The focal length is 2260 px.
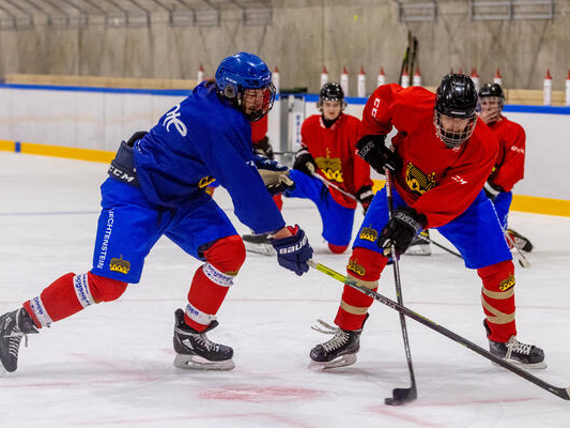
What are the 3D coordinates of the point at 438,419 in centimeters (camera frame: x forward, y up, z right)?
(686, -63, 47)

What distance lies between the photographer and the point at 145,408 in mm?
7055

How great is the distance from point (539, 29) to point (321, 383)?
14.4 metres

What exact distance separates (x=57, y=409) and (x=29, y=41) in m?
29.6

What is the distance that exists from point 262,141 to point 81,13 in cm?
1855

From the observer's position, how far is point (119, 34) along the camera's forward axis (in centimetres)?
3246

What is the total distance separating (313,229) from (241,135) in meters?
8.53

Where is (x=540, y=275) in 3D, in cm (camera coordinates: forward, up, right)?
(1227, -33, 139)

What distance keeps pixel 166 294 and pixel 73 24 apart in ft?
77.6

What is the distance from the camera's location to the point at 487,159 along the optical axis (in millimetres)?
7959

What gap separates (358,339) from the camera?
8279 millimetres

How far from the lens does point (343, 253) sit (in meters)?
13.9

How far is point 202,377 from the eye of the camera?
25.9 feet

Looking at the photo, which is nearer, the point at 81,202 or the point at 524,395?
the point at 524,395

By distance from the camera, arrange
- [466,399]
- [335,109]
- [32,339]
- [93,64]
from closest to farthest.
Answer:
[466,399] < [32,339] < [335,109] < [93,64]

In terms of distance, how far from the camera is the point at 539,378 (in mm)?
7925

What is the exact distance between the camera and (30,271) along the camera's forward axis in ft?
39.7

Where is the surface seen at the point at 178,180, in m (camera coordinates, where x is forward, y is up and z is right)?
(7.66, 0.11, -0.36)

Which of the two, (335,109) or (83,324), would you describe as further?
(335,109)

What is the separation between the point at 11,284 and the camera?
11.3 m

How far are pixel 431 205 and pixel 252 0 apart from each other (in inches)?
806

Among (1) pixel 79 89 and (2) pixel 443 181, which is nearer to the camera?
(2) pixel 443 181

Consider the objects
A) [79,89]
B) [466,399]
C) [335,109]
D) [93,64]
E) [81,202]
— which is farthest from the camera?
[93,64]
